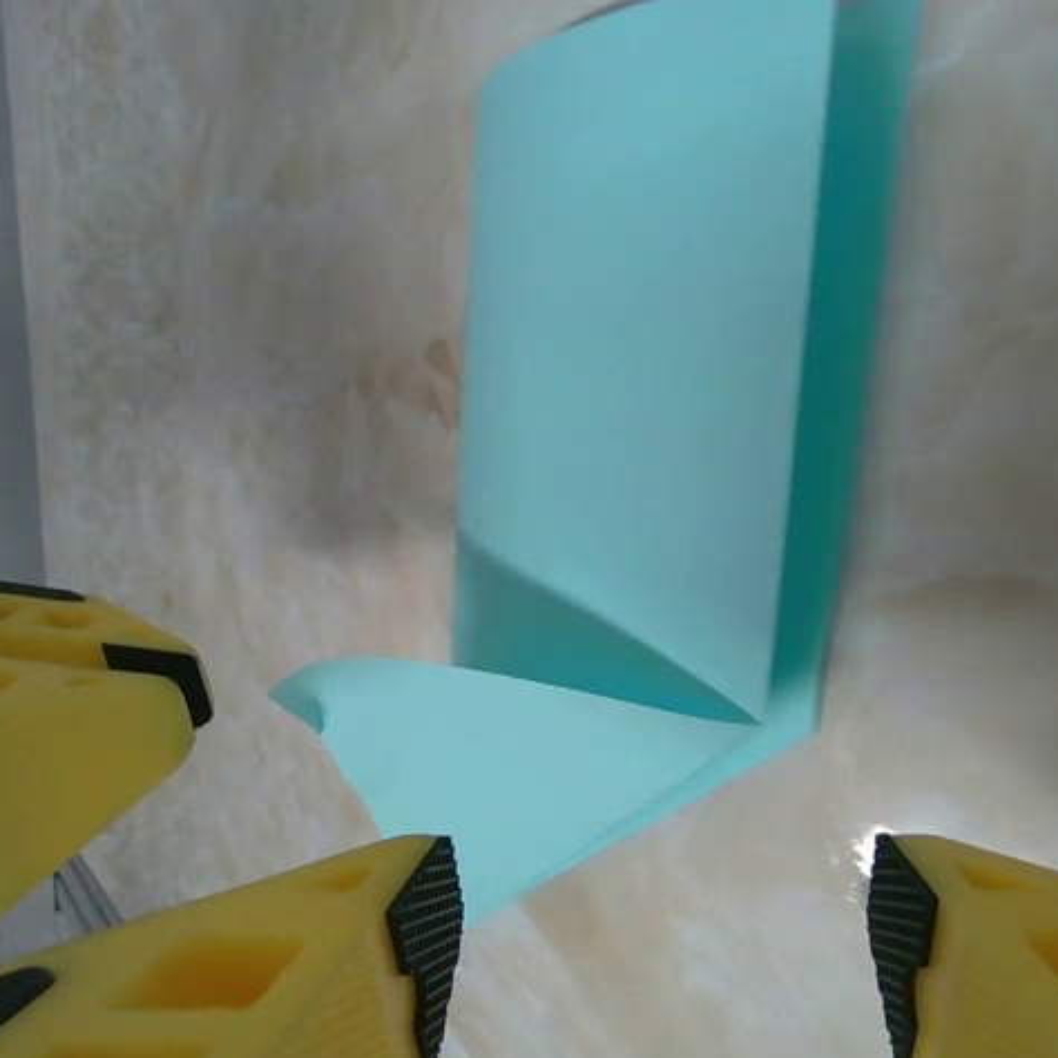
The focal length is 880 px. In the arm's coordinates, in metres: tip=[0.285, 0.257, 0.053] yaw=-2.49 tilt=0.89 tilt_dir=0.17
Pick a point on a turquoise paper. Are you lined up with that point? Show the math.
Turquoise paper: pixel (688, 157)
Where the gripper would land if it went straight down: (888, 782)
Gap right in the image ≈ -0.031 m
Gap up in the image ≈ 0.090 m
Image right, in the arm's axes = (cos(yaw), sin(yaw)) = (cos(-2.49), sin(-2.49)) = (-0.795, -0.606)
Image up, in the arm's axes = (-sin(yaw), cos(yaw)) = (0.606, -0.795)
Move = gap right * image right + gap up * image up = -0.031 * (-0.795, -0.606) + 0.090 * (0.606, -0.795) = (0.079, -0.053) m
Goal = tip + move = (0.285, 0.257) + (0.079, -0.053) = (0.364, 0.204) m
Length of the move = sqrt(0.079^2 + (-0.053)^2) = 0.095 m
Lined up (within 0.02 m)? 0.095 >= 0.02, so no
